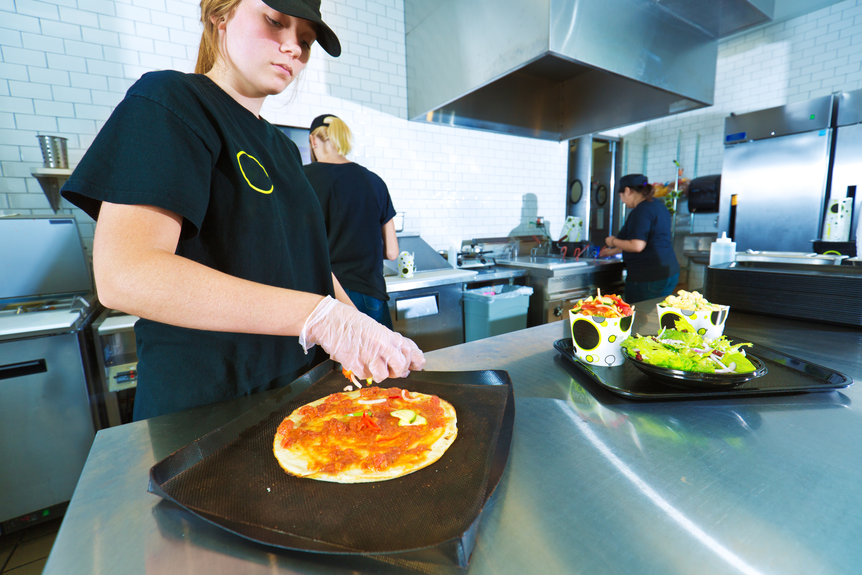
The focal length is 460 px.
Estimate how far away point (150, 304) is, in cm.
53.9
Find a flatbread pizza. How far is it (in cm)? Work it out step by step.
Location: (365, 435)
Endpoints: (272, 447), (457, 422)
Size in pixels = sqrt((457 - 272)**2 + (447 - 422)**2) = 187 px
Actual size ~ 24.4 cm
Distance = focal length * actual size / size in pixels = 460 * 24.4 / 187 = 60.0 cm
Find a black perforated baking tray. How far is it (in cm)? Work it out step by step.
Location: (351, 508)
Endpoints: (154, 493), (503, 465)
Size in pixels = sqrt((503 - 154)**2 + (493 - 465)**2) = 350 px
Actual size ~ 35.9 cm
Distance = focal length * actual size / size in pixels = 460 * 35.9 / 350 = 47.2 cm
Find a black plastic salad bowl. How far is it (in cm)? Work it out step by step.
Location: (698, 377)
Endpoints: (622, 354), (765, 373)
Size in pixels = sqrt((765 - 622)**2 + (373 - 354)**2) = 144 px
Actual size ~ 20.4 cm
Distance = focal length * actual size / size in pixels = 460 * 20.4 / 144 = 65.2 cm
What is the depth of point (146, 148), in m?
0.56
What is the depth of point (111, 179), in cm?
53.6
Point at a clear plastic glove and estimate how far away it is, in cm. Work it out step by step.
Location: (359, 342)
Endpoints: (307, 319), (421, 369)
Size in pixels = sqrt((421 - 307)**2 + (369 - 319)**2) = 124 px
Actual size ~ 16.9 cm
Distance = focal length * actual size / size in pixels = 460 * 16.9 / 124 = 62.7 cm
